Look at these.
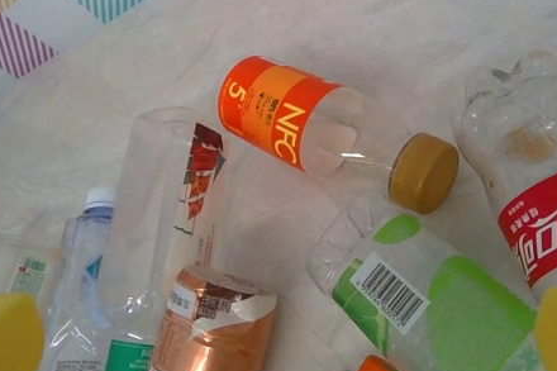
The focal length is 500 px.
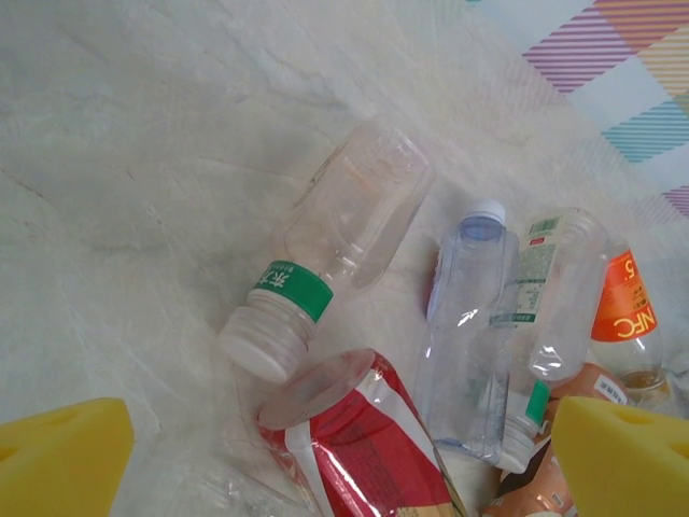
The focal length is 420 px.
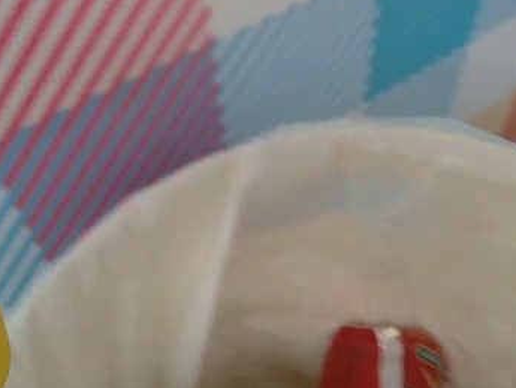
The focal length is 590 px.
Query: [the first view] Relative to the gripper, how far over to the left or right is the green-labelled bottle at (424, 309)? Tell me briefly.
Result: For the green-labelled bottle at (424, 309): 2.2 inches right.
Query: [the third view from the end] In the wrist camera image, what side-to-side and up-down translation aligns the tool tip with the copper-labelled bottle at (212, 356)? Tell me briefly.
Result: 1.4 inches left and 5.5 inches down.
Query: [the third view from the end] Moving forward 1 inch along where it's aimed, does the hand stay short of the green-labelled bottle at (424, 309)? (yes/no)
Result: yes
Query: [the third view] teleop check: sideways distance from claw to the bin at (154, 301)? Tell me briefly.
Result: Just about 2.2 inches left.
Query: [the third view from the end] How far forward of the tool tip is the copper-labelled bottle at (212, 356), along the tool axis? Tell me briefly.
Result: 4.1 inches or so.
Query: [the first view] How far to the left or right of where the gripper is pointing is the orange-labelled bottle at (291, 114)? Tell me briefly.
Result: Something like 0.2 inches right.
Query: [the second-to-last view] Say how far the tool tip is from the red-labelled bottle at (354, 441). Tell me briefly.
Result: 3.7 inches from the fingertips.
